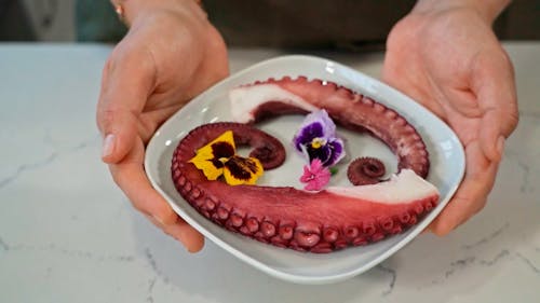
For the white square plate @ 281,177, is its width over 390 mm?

no

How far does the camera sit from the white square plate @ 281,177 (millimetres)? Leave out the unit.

603

